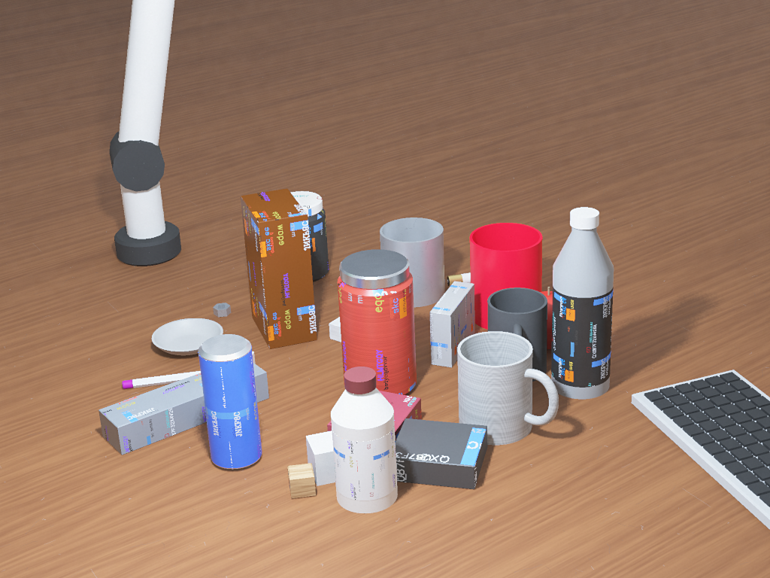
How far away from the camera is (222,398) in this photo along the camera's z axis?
128.6cm

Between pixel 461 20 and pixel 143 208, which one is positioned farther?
pixel 461 20

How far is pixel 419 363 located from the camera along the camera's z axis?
1512 mm

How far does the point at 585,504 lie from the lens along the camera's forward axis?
124.7 cm

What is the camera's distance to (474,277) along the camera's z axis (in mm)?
1571

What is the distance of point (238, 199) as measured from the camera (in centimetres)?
200.6

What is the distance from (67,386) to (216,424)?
0.280 meters

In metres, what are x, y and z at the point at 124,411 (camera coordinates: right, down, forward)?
(-0.277, 0.130, 1.375)

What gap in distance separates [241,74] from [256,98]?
0.180m

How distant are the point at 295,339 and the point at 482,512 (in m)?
0.409

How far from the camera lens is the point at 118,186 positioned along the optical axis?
6.832 ft

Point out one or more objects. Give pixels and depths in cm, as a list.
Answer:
- nut (222, 309): 164.0 cm
- bottle (582, 311): 137.7 cm

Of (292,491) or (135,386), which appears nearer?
(292,491)

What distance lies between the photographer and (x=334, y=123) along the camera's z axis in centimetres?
232.4

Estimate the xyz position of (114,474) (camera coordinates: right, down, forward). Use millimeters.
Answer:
(-278, 191, 1329)

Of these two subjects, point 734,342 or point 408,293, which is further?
point 734,342

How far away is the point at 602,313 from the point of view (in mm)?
1384

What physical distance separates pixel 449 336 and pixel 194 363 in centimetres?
30.7
